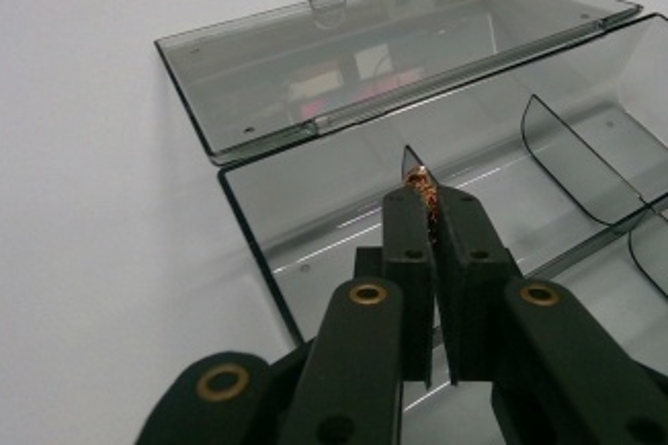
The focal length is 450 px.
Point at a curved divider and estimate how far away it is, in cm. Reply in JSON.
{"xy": [572, 163], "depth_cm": 17.7}
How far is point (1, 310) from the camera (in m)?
0.137
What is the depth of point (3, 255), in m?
0.148
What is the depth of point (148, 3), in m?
0.233
